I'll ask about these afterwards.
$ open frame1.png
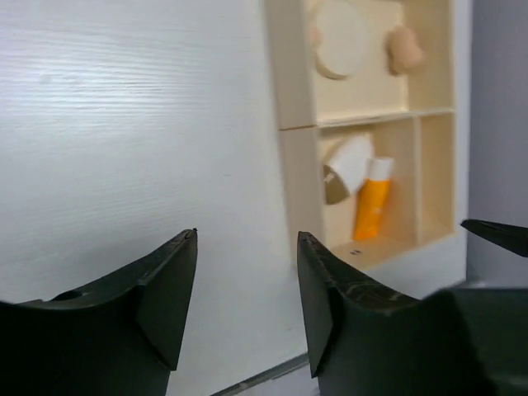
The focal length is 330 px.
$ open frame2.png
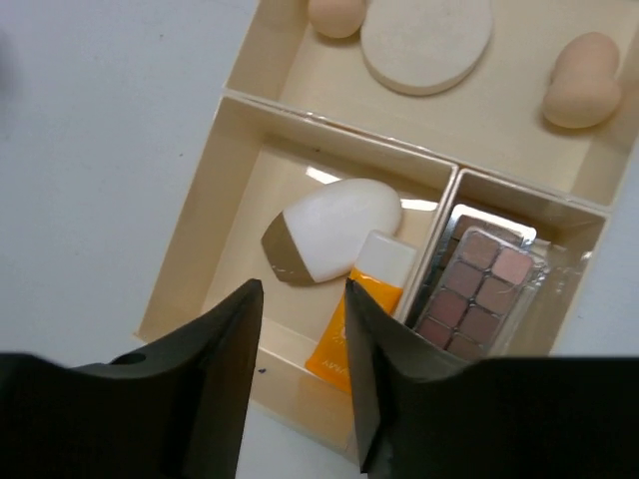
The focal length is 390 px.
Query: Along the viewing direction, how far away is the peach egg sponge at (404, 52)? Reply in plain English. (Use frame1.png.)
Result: Roughly 0.41m.
